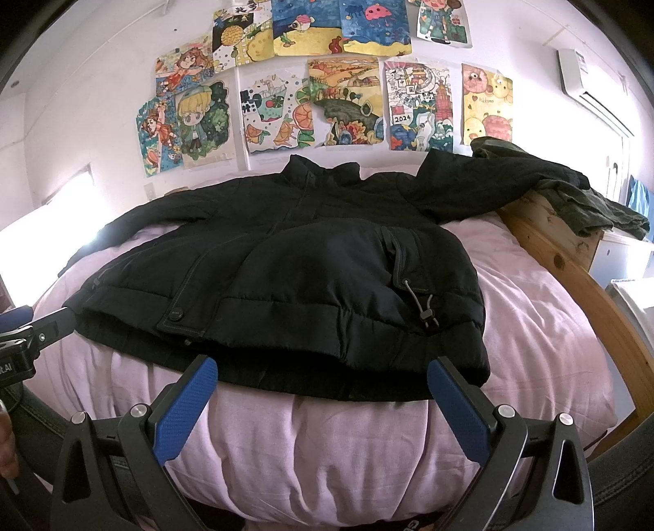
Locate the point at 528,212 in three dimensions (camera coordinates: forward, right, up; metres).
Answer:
(0.368, 0.415, 0.145)

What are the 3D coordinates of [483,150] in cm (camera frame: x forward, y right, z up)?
(53.8, 46.0, 38.4)

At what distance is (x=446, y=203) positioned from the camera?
0.457 metres

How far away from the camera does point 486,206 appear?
1.361 ft

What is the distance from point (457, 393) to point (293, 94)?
0.984 m

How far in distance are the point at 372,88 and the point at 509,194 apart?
25.46 inches

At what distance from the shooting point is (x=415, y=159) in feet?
2.780

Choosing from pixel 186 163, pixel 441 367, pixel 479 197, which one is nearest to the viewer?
pixel 441 367

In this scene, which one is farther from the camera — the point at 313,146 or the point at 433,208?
the point at 313,146

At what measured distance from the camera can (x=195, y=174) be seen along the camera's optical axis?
89.4 cm

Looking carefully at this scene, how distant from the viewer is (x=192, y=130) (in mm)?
779

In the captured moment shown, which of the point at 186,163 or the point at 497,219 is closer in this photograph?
the point at 497,219

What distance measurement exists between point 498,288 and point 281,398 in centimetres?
23.2

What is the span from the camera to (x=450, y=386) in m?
0.085

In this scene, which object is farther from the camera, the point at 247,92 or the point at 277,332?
the point at 247,92

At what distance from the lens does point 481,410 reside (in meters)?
0.065

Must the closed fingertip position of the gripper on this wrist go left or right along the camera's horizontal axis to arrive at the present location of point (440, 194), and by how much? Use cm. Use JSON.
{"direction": "right", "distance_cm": 24.6}

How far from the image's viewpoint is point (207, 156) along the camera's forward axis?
850 millimetres

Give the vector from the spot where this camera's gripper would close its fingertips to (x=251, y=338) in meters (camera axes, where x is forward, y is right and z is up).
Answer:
(0.031, -0.049, 0.000)

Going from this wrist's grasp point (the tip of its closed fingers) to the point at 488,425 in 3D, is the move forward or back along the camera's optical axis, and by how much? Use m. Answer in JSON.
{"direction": "back", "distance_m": 0.072}

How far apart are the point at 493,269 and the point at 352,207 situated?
1.067 feet

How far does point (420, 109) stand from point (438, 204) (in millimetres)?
569

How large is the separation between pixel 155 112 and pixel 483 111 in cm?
136.9

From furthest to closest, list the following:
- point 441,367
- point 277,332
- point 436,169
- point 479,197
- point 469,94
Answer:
1. point 469,94
2. point 436,169
3. point 479,197
4. point 277,332
5. point 441,367

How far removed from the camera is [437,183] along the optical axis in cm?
47.1

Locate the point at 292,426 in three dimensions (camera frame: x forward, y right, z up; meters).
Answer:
(0.137, -0.019, -0.089)

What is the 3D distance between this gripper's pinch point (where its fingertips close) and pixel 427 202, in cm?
47.0
